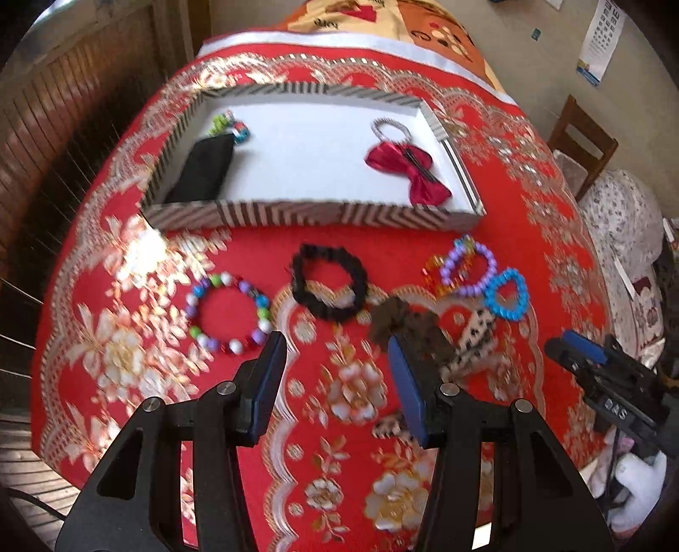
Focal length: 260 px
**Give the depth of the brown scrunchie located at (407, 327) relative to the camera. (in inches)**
I'd estimate 7.6 inches.

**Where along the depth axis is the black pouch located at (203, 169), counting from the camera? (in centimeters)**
The depth is 21.1 centimeters.

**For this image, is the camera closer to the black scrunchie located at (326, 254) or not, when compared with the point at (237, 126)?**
yes

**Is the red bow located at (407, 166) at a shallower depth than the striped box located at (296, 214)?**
no

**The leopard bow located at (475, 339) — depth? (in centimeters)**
Depth: 19.5 centimeters.

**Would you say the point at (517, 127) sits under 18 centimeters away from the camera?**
no

